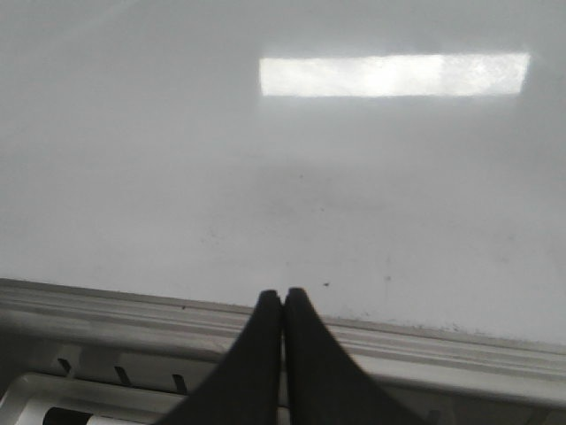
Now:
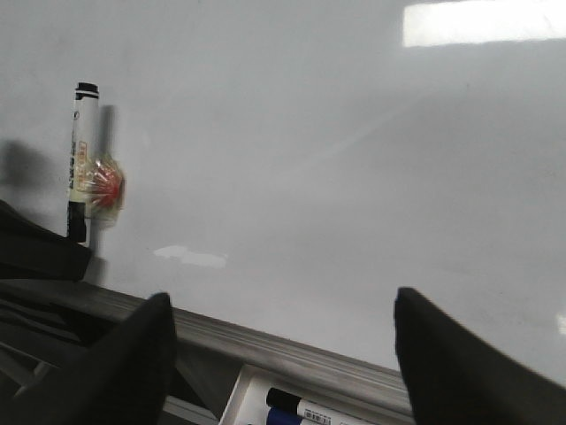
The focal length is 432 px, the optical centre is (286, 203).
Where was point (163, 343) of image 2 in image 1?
on the gripper
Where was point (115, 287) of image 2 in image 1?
out of view
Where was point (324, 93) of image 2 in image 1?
out of view
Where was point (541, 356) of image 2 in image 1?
[353, 259]
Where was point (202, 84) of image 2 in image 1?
out of view
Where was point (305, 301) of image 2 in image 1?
[56, 224]
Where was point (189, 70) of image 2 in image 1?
out of view
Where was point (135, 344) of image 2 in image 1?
on the gripper
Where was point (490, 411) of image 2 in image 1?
on the gripper
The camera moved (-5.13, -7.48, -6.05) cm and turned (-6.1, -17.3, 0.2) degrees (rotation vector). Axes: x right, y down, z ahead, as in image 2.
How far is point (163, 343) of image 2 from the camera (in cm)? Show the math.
Match in image 1: it moves with the camera, so can't triangulate
Estimated depth ≈ 9.8 cm
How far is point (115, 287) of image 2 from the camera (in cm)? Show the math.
Match in image 1: out of view, so can't triangulate
Estimated depth ≈ 32.9 cm
